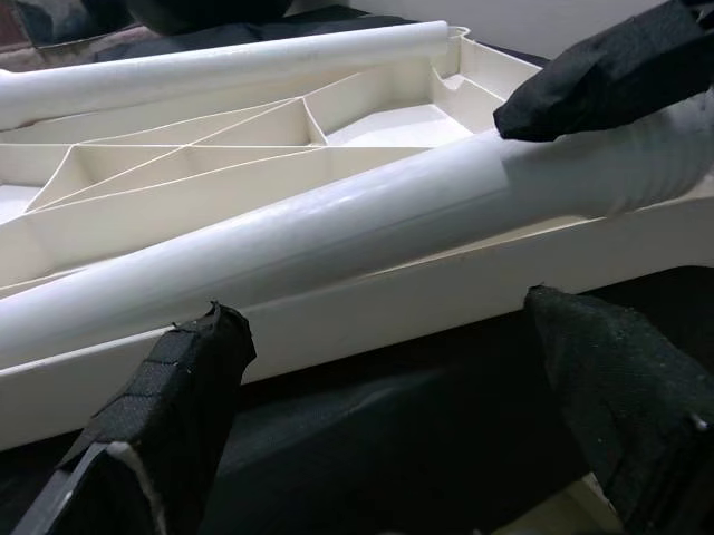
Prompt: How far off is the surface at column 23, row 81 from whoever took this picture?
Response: About 344 millimeters

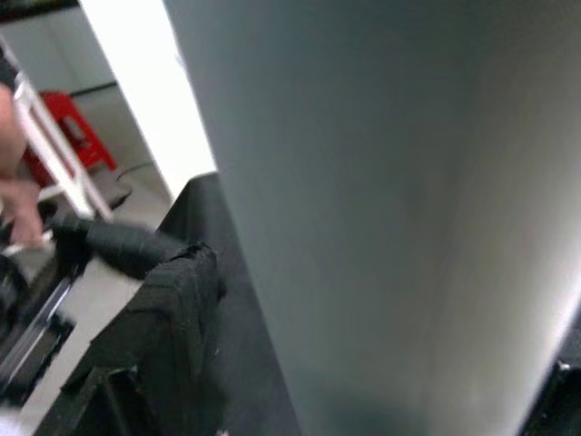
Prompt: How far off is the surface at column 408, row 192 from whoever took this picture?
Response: About 43 millimeters

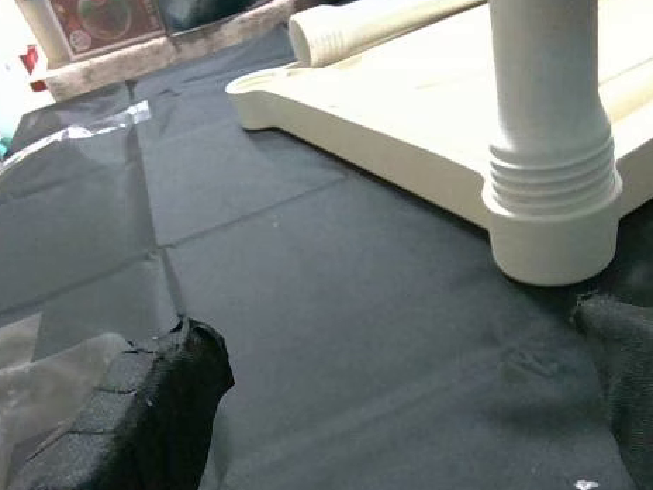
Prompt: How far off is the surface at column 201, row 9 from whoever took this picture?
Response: About 1092 millimeters

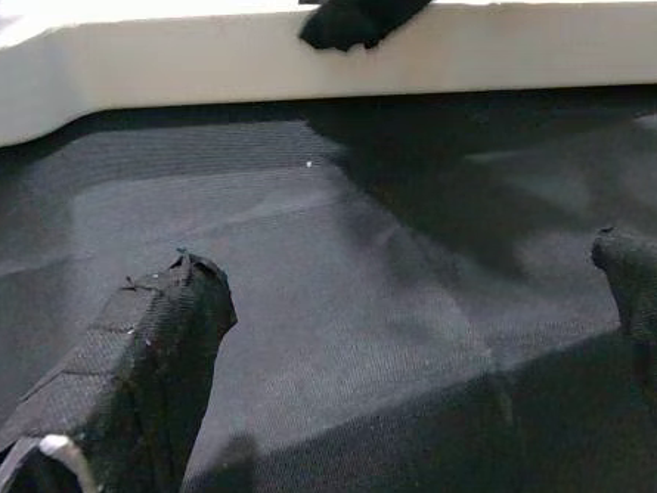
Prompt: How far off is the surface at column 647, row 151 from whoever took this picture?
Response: About 210 millimeters

